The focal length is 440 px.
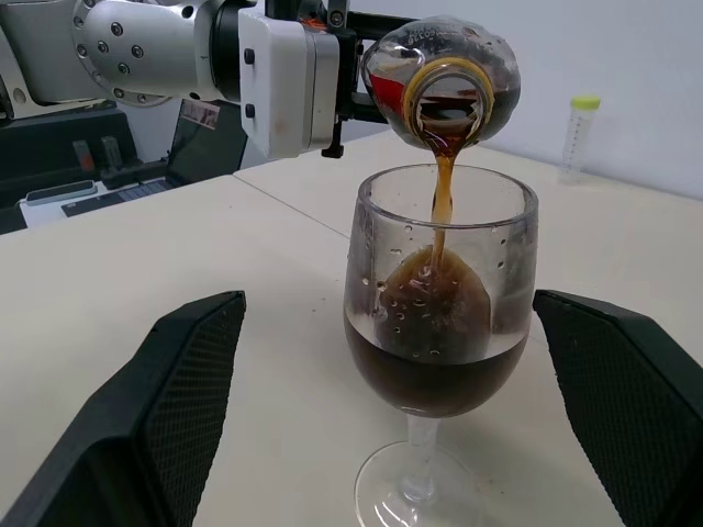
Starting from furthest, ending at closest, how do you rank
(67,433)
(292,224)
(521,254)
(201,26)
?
(292,224)
(201,26)
(521,254)
(67,433)

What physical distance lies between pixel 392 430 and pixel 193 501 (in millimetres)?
211

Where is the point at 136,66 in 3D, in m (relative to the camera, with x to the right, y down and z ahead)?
(-0.101, -0.095, 0.206)

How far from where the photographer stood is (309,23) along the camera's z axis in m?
0.19

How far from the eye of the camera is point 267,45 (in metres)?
0.14

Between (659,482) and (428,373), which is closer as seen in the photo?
(659,482)

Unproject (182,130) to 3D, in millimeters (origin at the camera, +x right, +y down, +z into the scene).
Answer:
(-360, -291, 944)

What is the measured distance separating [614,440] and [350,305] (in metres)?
0.10

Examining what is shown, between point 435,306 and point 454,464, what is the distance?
0.502 feet

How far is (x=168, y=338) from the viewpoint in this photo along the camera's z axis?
0.231 ft

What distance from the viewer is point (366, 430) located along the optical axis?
0.869ft

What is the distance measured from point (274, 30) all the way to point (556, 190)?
520 mm

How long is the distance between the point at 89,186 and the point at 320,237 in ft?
2.44

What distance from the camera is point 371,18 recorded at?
192 mm

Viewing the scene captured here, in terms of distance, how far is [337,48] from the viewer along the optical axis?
15.4 cm

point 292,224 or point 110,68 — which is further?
point 292,224

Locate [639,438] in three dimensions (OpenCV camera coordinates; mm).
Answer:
(45, 27, 66)

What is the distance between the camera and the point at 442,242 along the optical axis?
0.12 m

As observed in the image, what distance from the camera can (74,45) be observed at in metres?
0.21

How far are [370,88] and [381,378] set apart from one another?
0.10 metres

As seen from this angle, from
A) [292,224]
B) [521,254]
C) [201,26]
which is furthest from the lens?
[292,224]

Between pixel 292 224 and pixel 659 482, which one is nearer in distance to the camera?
pixel 659 482

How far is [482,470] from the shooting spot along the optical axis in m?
0.24
